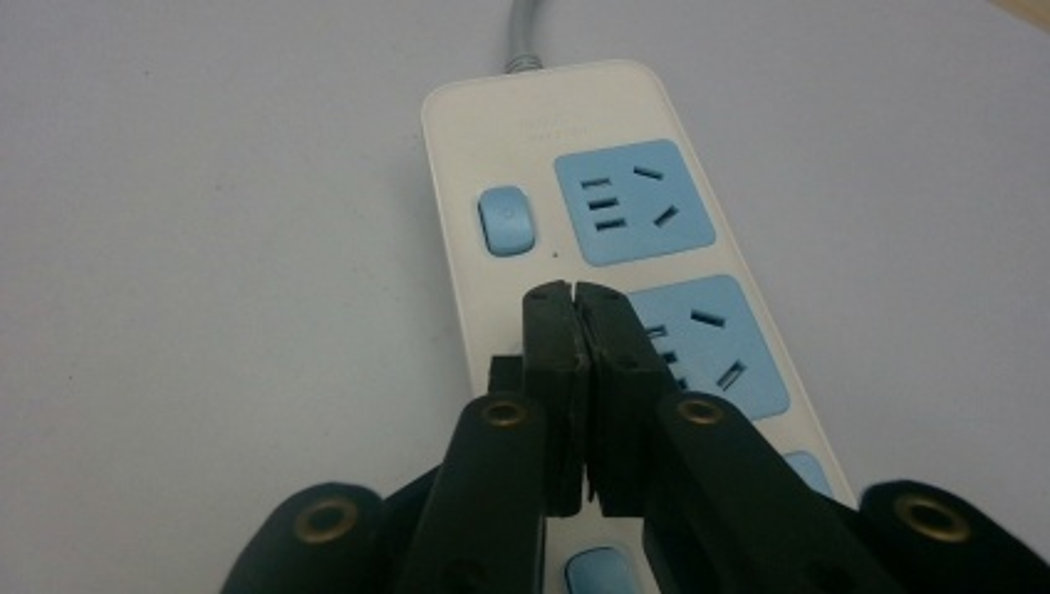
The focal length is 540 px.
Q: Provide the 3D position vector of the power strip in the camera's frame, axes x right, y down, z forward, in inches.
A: (0.5, -1.1, 5.4)
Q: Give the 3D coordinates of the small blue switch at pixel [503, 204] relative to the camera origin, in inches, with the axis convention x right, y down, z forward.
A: (-0.2, -0.9, 5.2)
